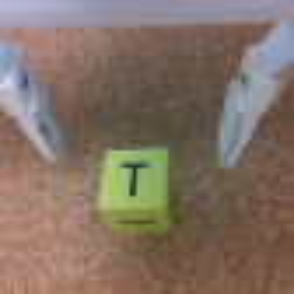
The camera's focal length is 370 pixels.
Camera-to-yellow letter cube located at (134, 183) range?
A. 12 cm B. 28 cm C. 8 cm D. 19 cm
D
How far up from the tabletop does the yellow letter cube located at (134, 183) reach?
4 cm
